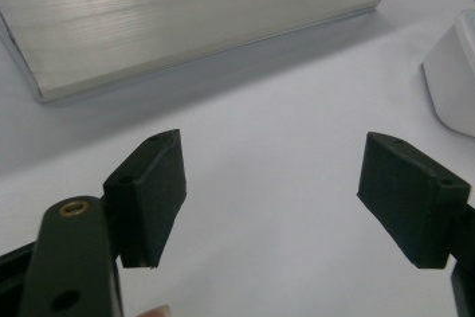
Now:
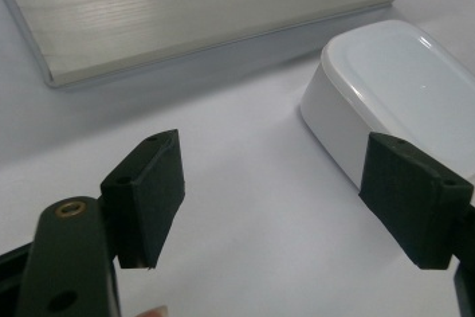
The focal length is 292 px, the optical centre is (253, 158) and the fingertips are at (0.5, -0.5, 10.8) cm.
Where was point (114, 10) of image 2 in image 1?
[102, 26]
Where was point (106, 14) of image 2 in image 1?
[94, 30]
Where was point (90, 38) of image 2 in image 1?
[78, 54]
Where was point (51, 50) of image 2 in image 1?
[40, 67]
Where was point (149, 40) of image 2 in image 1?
[138, 54]
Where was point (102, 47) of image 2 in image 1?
[91, 62]
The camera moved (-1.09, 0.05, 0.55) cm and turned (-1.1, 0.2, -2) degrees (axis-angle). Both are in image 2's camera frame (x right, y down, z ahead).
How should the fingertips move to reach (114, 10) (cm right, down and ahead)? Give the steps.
In image 1: (102, 26)
Lens distortion: small
Without the rotation = (102, 26) rotated by (1.1, -0.2, 2) degrees = (104, 14)
Disparity in x = 104 - 114 = -10 px
Pixels from centre = 104 - 253 = -149 px
Depth = (focal length · move right - pixels from centre · move ahead) / disparity = (292 · (-1.09) - (-149) · 0.55) / (-10) = (-318.28 - (-81.95)) / (-10) = -236.33 / (-10) = 23.6 cm
Right of the camera ≈ -11.4 cm
Down from the camera ≈ -12.1 cm
Offset = (right, down, depth) - fingertips = (-11.4, -12.1, 23.6) - (0.5, -0.5, 10.8) = (-11.9, -11.6, 12.8) cm
Would the fingertips close on that exact spot? no
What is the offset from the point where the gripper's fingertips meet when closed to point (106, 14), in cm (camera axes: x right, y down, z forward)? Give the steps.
In image 1: (94, 30)
Lens distortion: small
Without the rotation = (94, 30) rotated by (1.1, -0.2, 2) degrees = (96, 17)
Disparity in x = 96 - 106 = -10 px
Pixels from centre = 96 - 253 = -157 px
Depth = (focal length · move right - pixels from centre · move ahead) / disparity = (292 · (-1.09) - (-157) · 0.55) / (-10) = (-318.28 - (-86.35)) / (-10) = -231.93 / (-10) = 23.2 cm
Right of the camera ≈ -11.8 cm
Down from the camera ≈ -11.6 cm
Offset = (right, down, depth) - fingertips = (-11.8, -11.6, 23.2) - (0.5, -0.5, 10.8) = (-12.3, -11.1, 12.4) cm
Would the fingertips close on that exact spot? no
